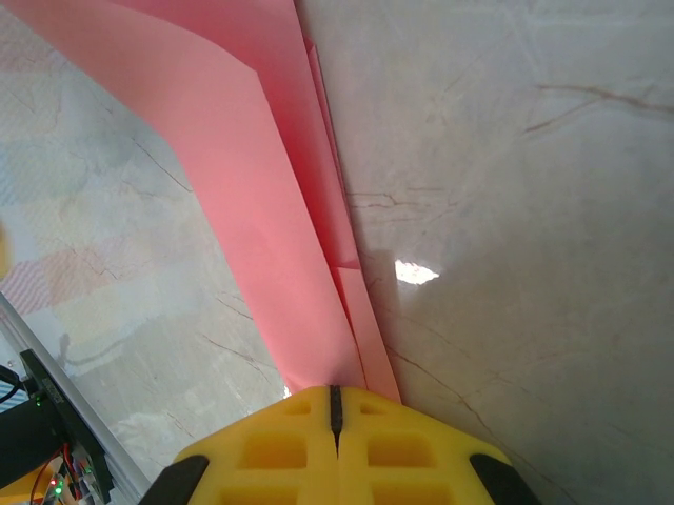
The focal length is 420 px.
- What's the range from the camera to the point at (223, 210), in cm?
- Roughly 10 cm
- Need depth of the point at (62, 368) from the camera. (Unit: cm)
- Roughly 35 cm
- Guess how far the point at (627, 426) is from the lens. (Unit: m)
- Roughly 0.05 m
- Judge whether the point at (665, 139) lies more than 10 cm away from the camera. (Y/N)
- N
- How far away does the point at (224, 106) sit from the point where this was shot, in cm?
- Roughly 9 cm
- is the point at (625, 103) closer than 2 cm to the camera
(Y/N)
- N
